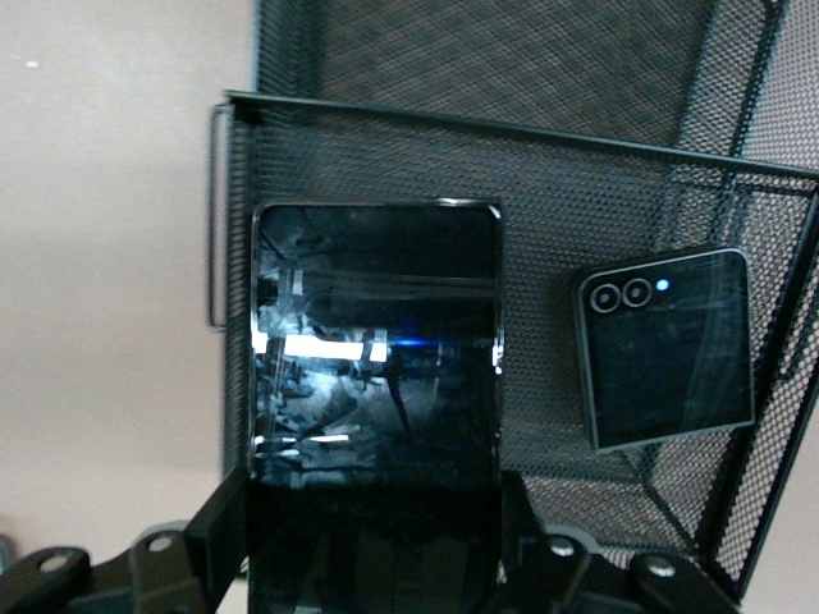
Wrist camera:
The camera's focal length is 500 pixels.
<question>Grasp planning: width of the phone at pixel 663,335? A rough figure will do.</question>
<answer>about 7 cm</answer>
